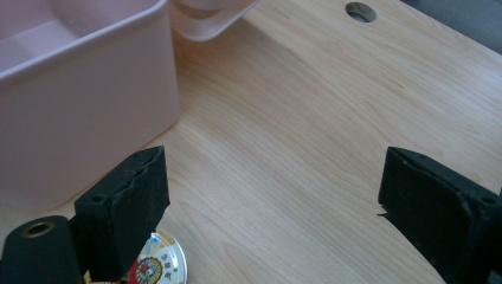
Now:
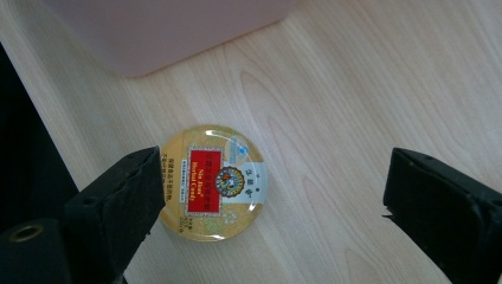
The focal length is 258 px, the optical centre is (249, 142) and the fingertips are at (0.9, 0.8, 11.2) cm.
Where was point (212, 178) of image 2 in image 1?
[131, 273]
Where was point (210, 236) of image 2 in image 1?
out of view
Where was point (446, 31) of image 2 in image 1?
[305, 93]
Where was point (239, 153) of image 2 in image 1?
[153, 242]
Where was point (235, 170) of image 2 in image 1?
[151, 260]
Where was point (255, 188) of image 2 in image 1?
[173, 269]
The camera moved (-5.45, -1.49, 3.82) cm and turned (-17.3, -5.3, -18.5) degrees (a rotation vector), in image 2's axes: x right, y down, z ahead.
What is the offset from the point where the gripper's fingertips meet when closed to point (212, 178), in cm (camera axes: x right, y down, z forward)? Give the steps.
In image 1: (131, 273)
Lens distortion: small
With the camera's turn undone = (131, 273) rotated by (17.3, 5.3, 18.5) degrees = (147, 150)
Shift in x = 147 - 212 = -65 px
Pixels from centre = 147 - 249 = -102 px
Depth = (focal length × move right - pixels from centre × move ahead) / shift = (258 × (-5.45) - (-102) × 3.82) / (-65) = (-1406.1 - (-389.64)) / (-65) = -1016.46 / (-65) = 15.6 cm
Right of the camera = (x - centre x) × depth / focal length = (212 - 249) × 15.6 / 258 = -2.2 cm
Down from the camera = (y - centre y) × depth / focal length = (178 - 142) × 15.6 / 258 = 2.2 cm
From the fingertips = (right, down, depth) - fingertips = (-2.2, 2.2, 15.6) - (0.9, 0.8, 11.2) = (-3.1, 1.4, 4.4) cm
Between the fingers? no
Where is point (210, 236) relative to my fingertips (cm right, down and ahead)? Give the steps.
In image 1: out of view, so can't triangulate
Estimated depth ≈ 14.8 cm
Right of the camera = (x - centre x) × depth / focal length = (210 - 249) × 14.8 / 258 = -2.2 cm
Down from the camera = (y - centre y) × depth / focal length = (236 - 142) × 14.8 / 258 = 5.4 cm
From the fingertips = (right, down, depth) - fingertips = (-2.2, 5.4, 14.8) - (0.9, 0.8, 11.2) = (-3.1, 4.6, 3.6) cm
Between the fingers? no
